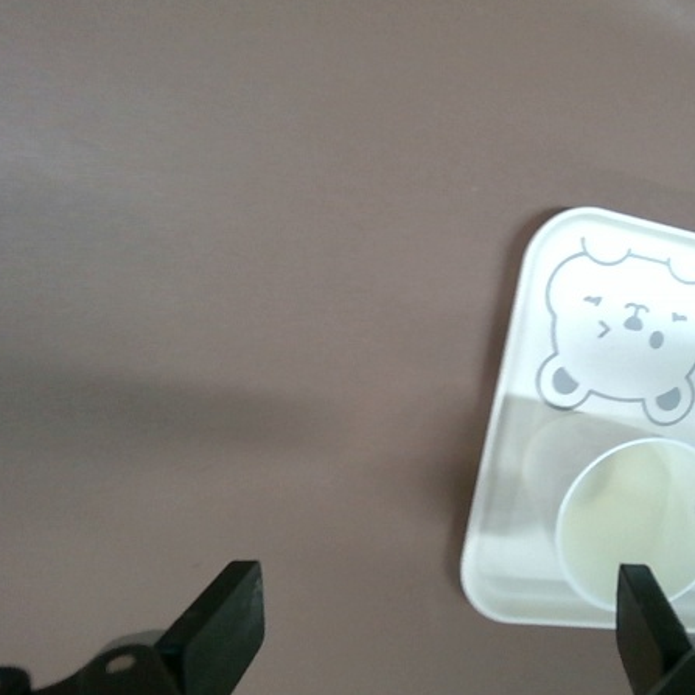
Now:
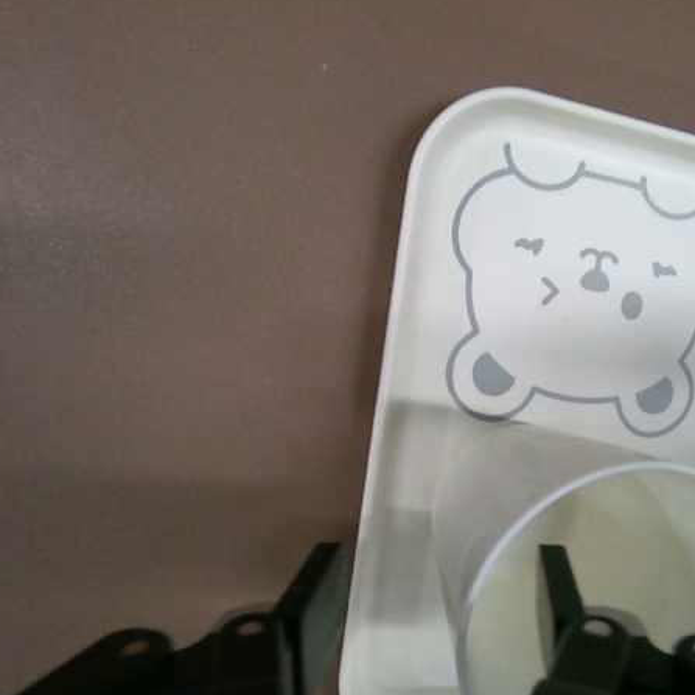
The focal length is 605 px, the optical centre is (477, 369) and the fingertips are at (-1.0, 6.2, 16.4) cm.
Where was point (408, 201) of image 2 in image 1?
[523, 274]
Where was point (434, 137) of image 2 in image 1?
[540, 237]
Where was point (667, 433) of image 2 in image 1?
[675, 423]
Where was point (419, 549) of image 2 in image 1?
[512, 488]
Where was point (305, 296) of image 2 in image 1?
[455, 328]
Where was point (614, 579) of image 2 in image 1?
[635, 514]
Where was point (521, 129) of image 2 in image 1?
[592, 228]
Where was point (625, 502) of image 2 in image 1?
[645, 466]
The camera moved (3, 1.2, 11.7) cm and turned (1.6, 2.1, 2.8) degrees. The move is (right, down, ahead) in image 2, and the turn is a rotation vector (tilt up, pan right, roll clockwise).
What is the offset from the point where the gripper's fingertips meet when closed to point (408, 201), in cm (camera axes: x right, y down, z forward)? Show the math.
Match in image 1: (523, 274)
Lens distortion: small
Without the rotation = (523, 274) rotated by (-1.6, -2.1, -2.8) degrees = (496, 290)
Shift in y = 290 - 201 = 89 px
Pixels from centre = 290 - 369 = -79 px
Depth = (focal length · move down - pixels from centre · move ahead) / shift = (605 · 1.2 - (-79) · 11.7) / 89 = (726 - (-924.3)) / 89 = 1650.3 / 89 = 18.5 cm
Right of the camera = (x - centre x) · depth / focal length = (408 - 477) · 18.5 / 605 = -2.1 cm
Down from the camera = (y - centre y) · depth / focal length = (201 - 369) · 18.5 / 605 = -5.1 cm
From the fingertips = (right, down, depth) - fingertips = (-2.1, -5.1, 18.5) - (-1.0, 6.2, 16.4) = (-1.1, -11.3, 2.1) cm
Is that point where the fingertips would close? no
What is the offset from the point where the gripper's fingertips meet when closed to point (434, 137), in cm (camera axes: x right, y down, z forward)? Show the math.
Match in image 1: (540, 237)
Lens distortion: small
Without the rotation = (540, 237) rotated by (-1.6, -2.1, -2.8) degrees = (511, 253)
Shift in y = 253 - 137 = 116 px
Pixels from centre = 253 - 369 = -116 px
Depth = (focal length · move down - pixels from centre · move ahead) / shift = (605 · 1.2 - (-116) · 11.7) / 116 = (726 - (-1357.2)) / 116 = 2083.2 / 116 = 18.0 cm
Right of the camera = (x - centre x) · depth / focal length = (434 - 477) · 18.0 / 605 = -1.3 cm
Down from the camera = (y - centre y) · depth / focal length = (137 - 369) · 18.0 / 605 = -6.9 cm
From the fingertips = (right, down, depth) - fingertips = (-1.3, -6.9, 18.0) - (-1.0, 6.2, 16.4) = (-0.3, -13.1, 1.6) cm
Is that point where the fingertips would close? no
